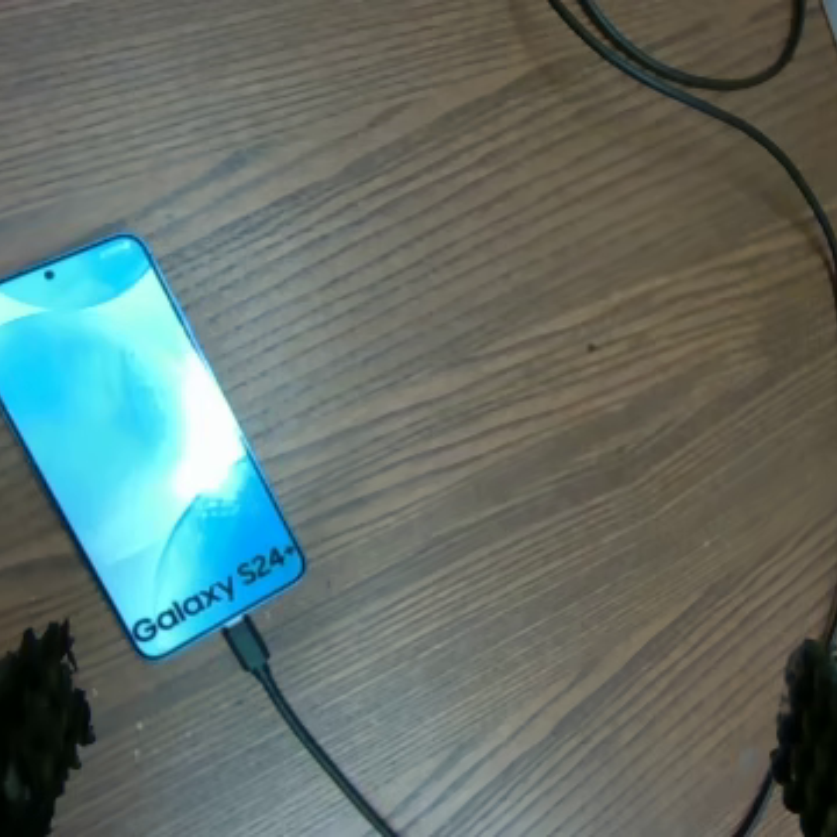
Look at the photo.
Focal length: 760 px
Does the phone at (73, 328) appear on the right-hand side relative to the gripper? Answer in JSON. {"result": false}
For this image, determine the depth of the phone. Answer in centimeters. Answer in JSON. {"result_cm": 28.9}
